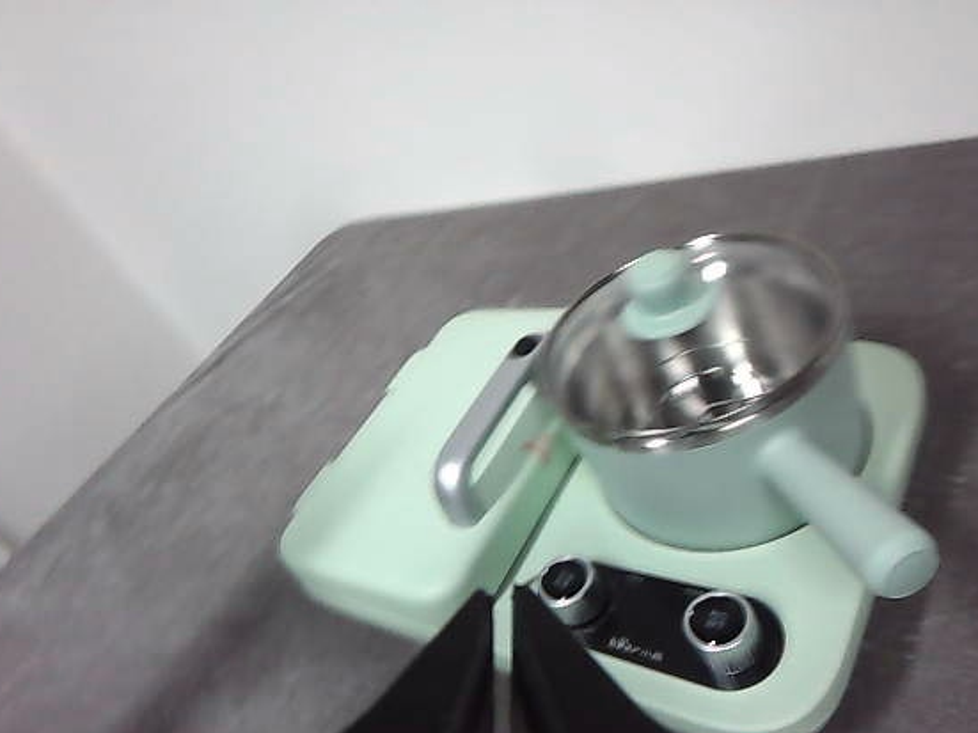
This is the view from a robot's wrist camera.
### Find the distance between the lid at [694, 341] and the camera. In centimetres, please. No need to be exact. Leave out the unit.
41

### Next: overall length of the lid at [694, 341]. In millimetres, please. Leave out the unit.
151

